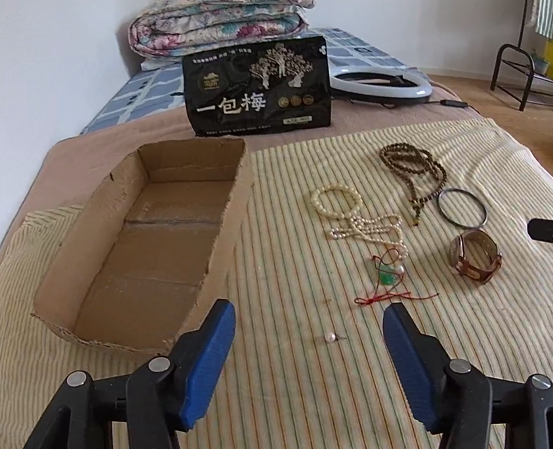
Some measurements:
which one is more distant the open brown cardboard box near (150,244) or point (266,51) -> point (266,51)
What distance is there between point (165,194) and the open brown cardboard box near (150,244)? Answer in cm. Just the number. -> 8.5
Give the depth of point (469,172) relative to the camera. Answer in cm. Just the number. -> 35.6
Point (165,194) or point (395,427): which one is nearer the camera? -> point (395,427)
What's the distance from my viewpoint to point (92,300)? Answer in cm. Just the number. -> 26.5
Is point (511,309) less than 49 cm out from the lens? Yes or no? -> Yes
What's the depth of point (363,27) in this frame? Answer in cm. Just the number. -> 142.1
Between point (92,300) and point (469,172), what's the distance? Answer in cm. Just the number. -> 50.3
